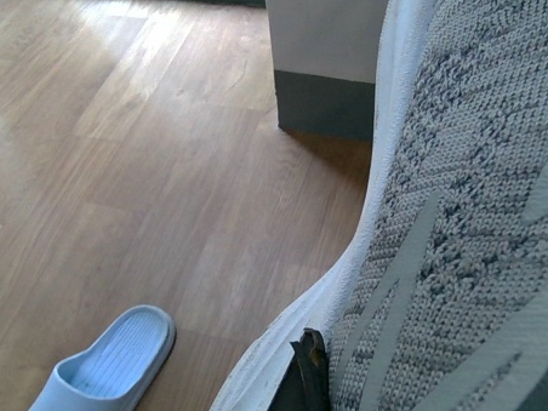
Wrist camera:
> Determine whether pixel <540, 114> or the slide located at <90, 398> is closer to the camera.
pixel <540, 114>
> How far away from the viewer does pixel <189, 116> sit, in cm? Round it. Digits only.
83
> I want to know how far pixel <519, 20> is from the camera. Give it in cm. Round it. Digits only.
9
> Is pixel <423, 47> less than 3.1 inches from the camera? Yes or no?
No.
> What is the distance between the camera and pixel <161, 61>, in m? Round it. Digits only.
0.93
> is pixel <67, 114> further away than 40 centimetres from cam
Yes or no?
Yes.
